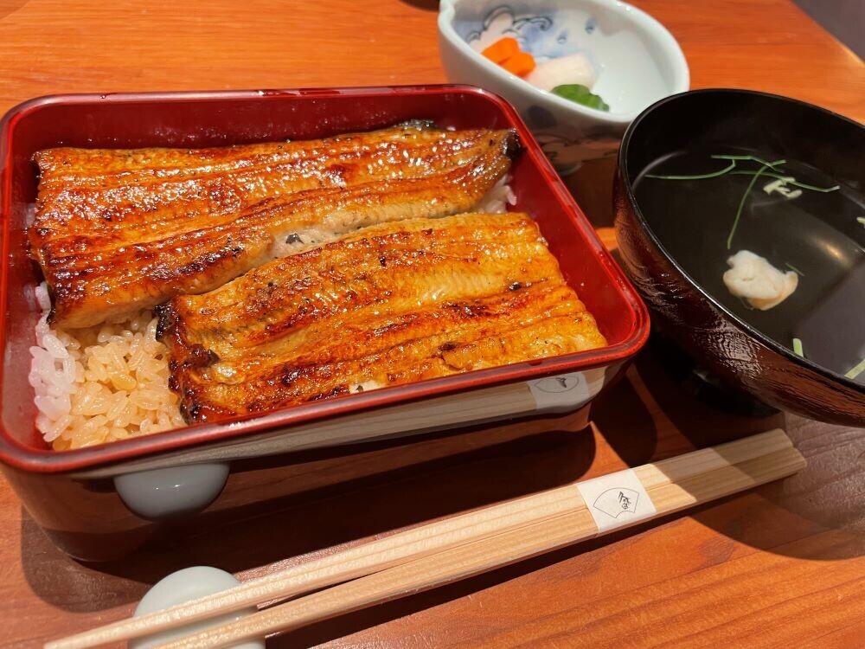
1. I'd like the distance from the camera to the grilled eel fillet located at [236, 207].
That's 24 cm.
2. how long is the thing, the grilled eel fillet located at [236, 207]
Probably 15 cm.
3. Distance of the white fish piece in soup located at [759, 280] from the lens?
Maybe 25 cm.
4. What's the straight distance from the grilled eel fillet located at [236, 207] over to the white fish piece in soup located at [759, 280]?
Best guess: 17 cm.
